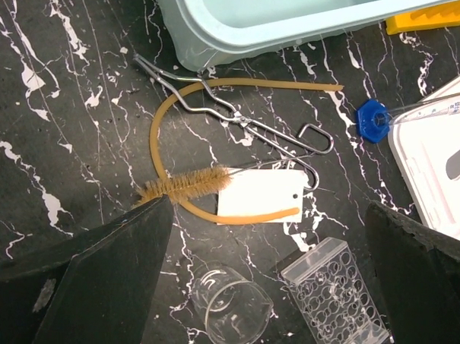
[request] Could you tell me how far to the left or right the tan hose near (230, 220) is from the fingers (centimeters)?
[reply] Left: 3.9 centimeters
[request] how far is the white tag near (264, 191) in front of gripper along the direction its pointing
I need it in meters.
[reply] 0.124 meters
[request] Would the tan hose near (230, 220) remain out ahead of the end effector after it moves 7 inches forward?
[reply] No
